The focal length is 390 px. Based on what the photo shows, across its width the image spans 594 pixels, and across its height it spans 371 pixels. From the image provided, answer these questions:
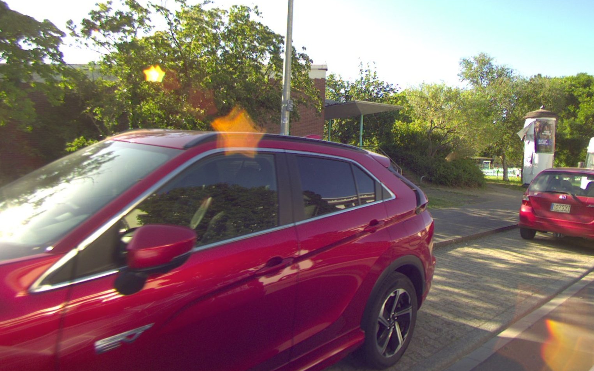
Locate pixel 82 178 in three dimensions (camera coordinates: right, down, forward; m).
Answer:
(-0.99, -0.03, 1.79)

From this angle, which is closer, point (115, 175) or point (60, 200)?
point (60, 200)

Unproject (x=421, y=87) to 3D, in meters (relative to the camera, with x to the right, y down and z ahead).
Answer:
(5.99, -4.56, 18.43)

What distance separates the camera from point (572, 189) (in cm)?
733

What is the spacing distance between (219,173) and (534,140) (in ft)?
75.6

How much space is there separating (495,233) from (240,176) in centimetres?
769

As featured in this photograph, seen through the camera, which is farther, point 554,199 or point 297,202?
point 554,199

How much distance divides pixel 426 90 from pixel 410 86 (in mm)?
1116

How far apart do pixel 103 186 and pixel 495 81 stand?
2938 cm

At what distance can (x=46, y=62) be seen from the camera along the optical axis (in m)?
10.3

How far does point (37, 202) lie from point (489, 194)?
660 inches

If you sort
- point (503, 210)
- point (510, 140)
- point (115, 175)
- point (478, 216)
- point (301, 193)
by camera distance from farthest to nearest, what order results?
point (510, 140) > point (503, 210) > point (478, 216) > point (301, 193) > point (115, 175)

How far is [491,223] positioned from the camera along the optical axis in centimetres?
859

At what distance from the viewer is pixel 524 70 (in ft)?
87.2

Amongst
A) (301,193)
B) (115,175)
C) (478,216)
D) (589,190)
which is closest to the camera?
(115,175)

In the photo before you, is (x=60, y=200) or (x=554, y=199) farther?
(x=554, y=199)

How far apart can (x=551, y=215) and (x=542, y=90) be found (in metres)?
21.6

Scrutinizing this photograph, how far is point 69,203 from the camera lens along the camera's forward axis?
166 centimetres

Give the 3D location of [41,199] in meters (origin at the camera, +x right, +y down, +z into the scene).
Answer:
(-1.10, 0.06, 1.68)

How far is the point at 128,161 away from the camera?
1.85 metres

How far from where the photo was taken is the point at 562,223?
7.21m

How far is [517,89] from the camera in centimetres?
2528

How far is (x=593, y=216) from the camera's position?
6.92m
